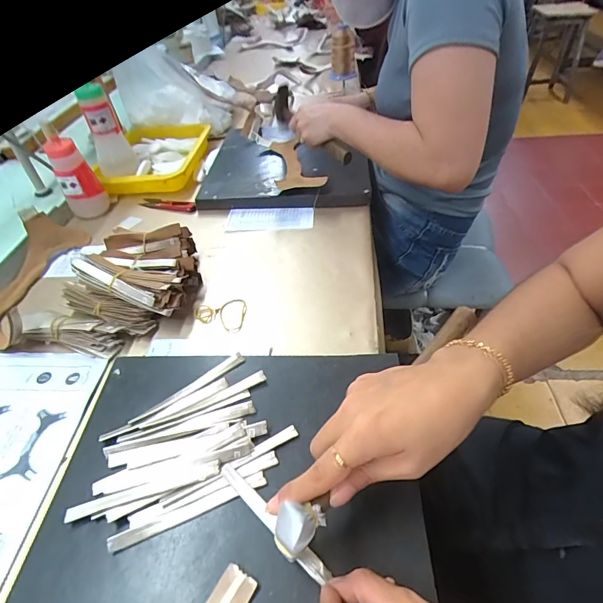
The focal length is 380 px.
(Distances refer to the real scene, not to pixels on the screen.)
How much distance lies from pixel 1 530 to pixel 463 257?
2.725ft

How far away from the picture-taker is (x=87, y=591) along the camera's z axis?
0.276 m

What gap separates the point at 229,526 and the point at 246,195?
1.627ft

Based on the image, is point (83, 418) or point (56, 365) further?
point (56, 365)

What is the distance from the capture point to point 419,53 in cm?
47.0

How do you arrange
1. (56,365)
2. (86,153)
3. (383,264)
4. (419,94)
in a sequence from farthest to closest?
(86,153) > (383,264) > (419,94) > (56,365)

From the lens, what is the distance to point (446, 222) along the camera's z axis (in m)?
0.674

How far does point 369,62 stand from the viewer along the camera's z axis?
1303 mm

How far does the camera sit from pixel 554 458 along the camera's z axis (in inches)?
14.67

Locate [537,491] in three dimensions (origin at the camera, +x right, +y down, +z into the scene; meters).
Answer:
(0.218, 0.176, 0.353)

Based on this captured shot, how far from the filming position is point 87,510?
0.305m

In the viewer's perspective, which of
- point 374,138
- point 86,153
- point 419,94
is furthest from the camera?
point 86,153

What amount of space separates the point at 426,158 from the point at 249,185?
304mm

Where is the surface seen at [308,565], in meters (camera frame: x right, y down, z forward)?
(0.005, 0.187, 0.271)

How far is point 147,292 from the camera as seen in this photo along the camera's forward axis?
0.451 meters

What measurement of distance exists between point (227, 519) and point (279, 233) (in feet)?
1.337

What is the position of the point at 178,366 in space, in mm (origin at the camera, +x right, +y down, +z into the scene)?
(-130, 69, 406)

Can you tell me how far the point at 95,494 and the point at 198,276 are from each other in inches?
11.30

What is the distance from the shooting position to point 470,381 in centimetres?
25.8

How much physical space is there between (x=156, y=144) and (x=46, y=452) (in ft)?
2.068

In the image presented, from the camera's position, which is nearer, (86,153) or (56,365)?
(56,365)

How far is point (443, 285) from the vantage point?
0.761 metres

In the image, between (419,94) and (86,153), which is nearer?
(419,94)
